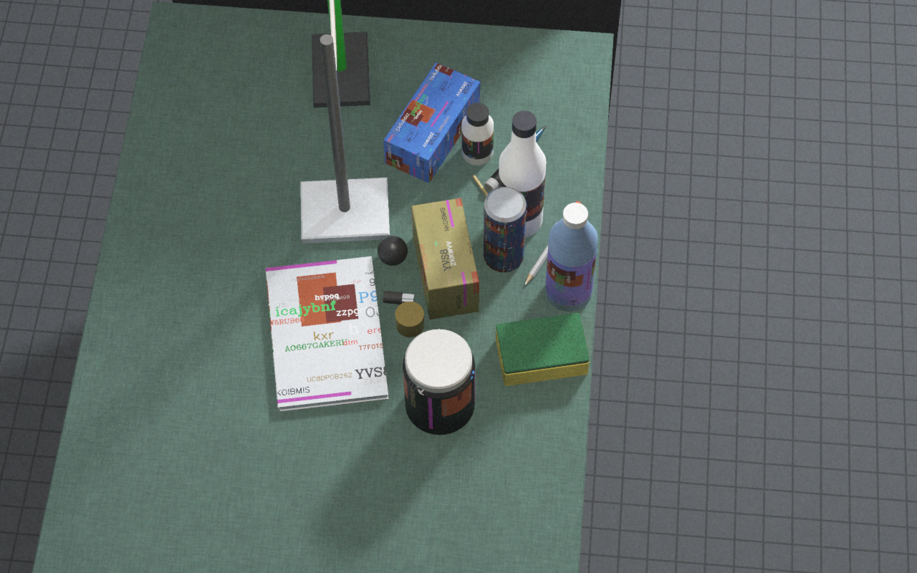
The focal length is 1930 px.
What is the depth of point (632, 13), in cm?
391.8
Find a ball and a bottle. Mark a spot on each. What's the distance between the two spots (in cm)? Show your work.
Ball: at (392, 250), depth ≈ 251.7 cm
Bottle: at (525, 168), depth ≈ 243.6 cm
Offset across the image ≈ 19.8 cm
Depth offset = 251.7 − 243.6 = 8.1 cm
Distance = √(offset across the image² + depth offset²) = √(19.8² + 8.1²) = 21.4 cm
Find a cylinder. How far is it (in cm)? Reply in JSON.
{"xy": [410, 319], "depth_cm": 247.6}
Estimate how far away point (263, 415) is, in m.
2.442
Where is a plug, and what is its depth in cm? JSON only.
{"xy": [397, 297], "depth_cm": 251.0}
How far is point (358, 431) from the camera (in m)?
2.430
